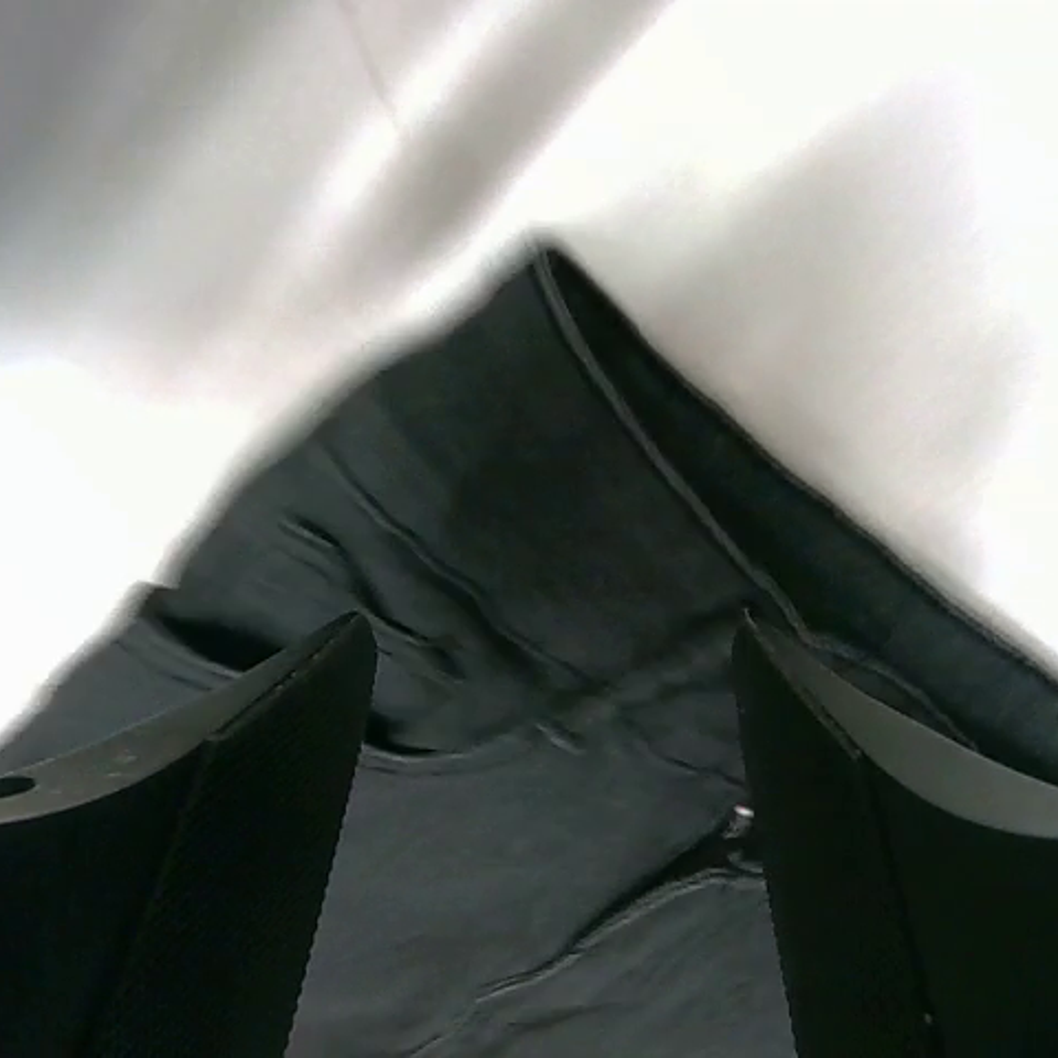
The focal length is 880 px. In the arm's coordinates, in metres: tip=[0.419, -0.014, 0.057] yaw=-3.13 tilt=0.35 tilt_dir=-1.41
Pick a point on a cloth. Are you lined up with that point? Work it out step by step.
Cloth: at (554, 530)
Where the gripper would land: (560, 504)
Offset right in the image ≈ -0.002 m
Offset up in the image ≈ -0.007 m
Image right, in the arm's axes = (cos(yaw), sin(yaw)) = (cos(-3.13), sin(-3.13)) = (-1.000, -0.012)
Image up, in the arm's axes = (-sin(yaw), cos(yaw)) = (0.012, -1.000)
Move = offset right · image right + offset up · image up = -0.002 · (-1.000, -0.012) + (-0.007) · (0.012, -1.000) = (0.002, 0.007) m
New position = tip + move = (0.419, -0.014) + (0.002, 0.007) = (0.421, -0.007) m
Length of the move = √(0.002² + 0.007²) = 0.007 m
Lined up (within 0.02 m)? 0.007 < 0.02, so yes
